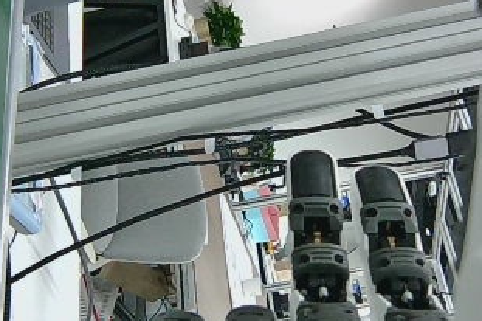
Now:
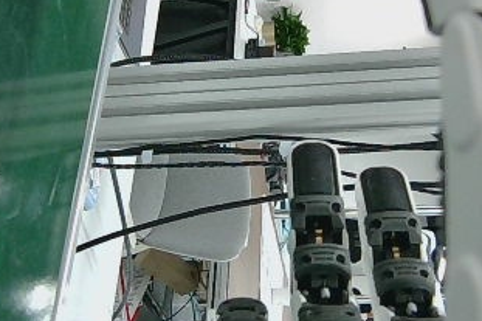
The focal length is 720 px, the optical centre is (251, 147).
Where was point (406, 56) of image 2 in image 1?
[312, 40]
